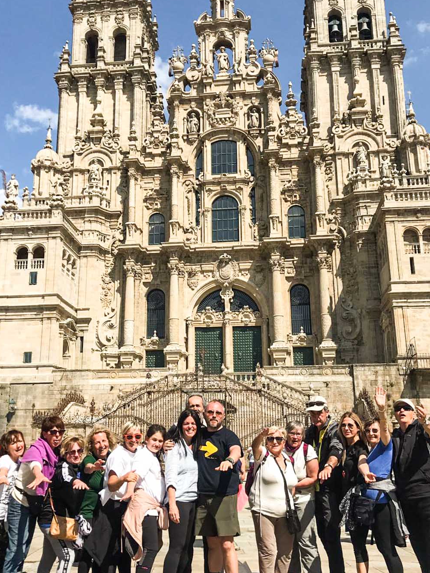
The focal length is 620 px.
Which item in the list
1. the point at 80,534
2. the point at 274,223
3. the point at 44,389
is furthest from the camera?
the point at 274,223

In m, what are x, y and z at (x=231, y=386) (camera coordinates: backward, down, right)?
(-28.38, 4.54, 0.76)

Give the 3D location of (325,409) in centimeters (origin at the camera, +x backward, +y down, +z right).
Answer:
(-842, 166, 147)

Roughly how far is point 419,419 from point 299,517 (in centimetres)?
196

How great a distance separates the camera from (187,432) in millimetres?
7347

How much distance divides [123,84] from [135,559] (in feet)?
130

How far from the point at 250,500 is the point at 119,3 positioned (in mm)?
44060

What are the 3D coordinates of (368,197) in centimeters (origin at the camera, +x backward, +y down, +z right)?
(-3682, -529, 904)

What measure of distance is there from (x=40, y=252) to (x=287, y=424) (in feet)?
92.0

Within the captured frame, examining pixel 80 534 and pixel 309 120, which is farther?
pixel 309 120

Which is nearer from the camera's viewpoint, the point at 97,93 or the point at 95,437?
the point at 95,437

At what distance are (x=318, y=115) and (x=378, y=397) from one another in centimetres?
3525

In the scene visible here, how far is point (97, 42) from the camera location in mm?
44390

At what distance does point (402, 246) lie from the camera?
32.7 metres

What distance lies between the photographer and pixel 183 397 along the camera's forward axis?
2733cm

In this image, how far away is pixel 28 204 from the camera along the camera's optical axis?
36471 millimetres

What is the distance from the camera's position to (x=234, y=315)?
1516 inches

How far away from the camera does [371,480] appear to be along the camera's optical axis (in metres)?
7.26

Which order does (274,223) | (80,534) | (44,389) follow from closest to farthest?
(80,534) < (44,389) < (274,223)

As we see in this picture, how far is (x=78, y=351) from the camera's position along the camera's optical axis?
1429 inches

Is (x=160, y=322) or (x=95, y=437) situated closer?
(x=95, y=437)

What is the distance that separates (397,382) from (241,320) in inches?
454

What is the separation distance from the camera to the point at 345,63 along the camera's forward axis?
41.4 m
